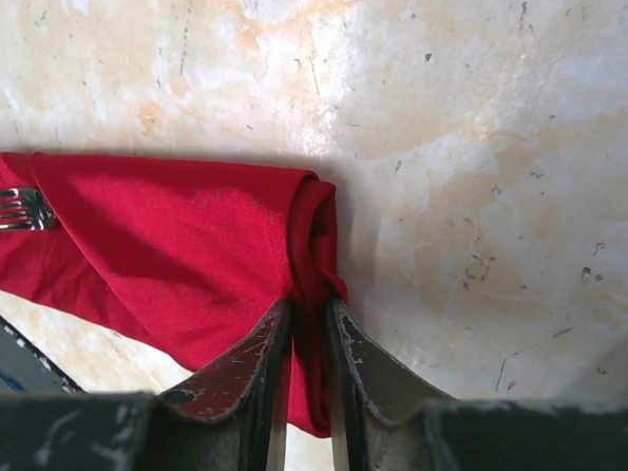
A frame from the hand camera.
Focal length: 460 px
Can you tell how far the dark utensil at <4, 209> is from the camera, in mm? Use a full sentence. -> Relative to the camera, the dark utensil at <4, 209> sits at a depth of 243 millimetres.
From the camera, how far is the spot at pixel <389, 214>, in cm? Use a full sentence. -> Measured from the camera, the spot at pixel <389, 214> is 13.4 centimetres away.
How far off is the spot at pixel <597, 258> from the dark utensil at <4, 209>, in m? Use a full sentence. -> The 3D distance between the dark utensil at <4, 209> and the spot at pixel <597, 258> comes to 0.269 metres.
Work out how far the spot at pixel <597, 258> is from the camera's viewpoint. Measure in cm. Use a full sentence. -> Measured from the camera, the spot at pixel <597, 258> is 10.6 centimetres away.
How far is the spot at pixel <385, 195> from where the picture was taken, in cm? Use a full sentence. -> Relative to the camera, the spot at pixel <385, 195> sits at a depth of 13.3 centimetres.
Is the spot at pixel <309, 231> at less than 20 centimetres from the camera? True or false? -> true
